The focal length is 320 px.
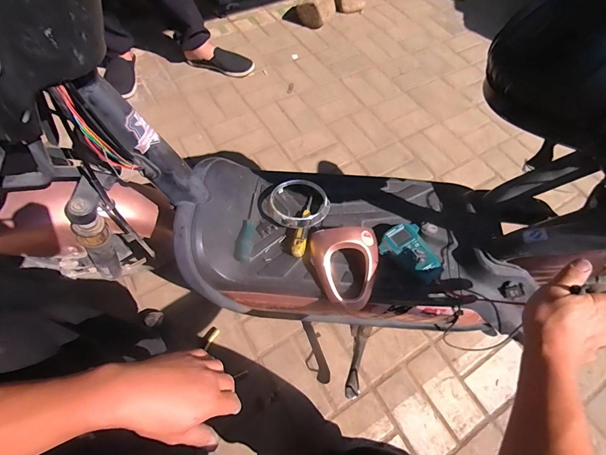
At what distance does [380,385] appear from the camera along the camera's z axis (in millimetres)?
774

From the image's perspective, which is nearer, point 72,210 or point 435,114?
point 72,210

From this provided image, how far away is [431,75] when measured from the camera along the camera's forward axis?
1.364m

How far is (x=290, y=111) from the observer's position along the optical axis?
4.021ft

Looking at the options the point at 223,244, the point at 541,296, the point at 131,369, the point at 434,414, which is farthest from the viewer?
the point at 434,414

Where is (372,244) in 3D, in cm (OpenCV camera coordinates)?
(11.6, 2.8, 54.0)

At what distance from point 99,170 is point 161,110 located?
0.893 meters

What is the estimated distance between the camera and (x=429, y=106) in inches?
49.70

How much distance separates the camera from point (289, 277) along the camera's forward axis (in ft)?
1.840

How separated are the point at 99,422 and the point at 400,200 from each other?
0.545 meters

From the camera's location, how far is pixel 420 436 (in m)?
0.724

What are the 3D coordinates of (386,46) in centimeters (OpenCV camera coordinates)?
(37.5, -80.7, 145.2)

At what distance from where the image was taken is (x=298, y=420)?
2.389 feet

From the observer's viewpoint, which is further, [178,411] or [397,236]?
[397,236]

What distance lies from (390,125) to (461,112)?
299mm

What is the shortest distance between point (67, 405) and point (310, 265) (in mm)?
368

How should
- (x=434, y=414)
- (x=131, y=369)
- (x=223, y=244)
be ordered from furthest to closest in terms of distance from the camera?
1. (x=434, y=414)
2. (x=223, y=244)
3. (x=131, y=369)

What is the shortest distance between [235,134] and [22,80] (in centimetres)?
87.9

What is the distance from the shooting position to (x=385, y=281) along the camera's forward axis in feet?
1.776

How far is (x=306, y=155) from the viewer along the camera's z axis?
3.673 ft

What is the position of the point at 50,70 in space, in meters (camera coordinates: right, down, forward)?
(-0.237, -0.147, 0.305)

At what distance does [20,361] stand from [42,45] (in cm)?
29.9

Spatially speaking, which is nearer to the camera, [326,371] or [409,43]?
[326,371]
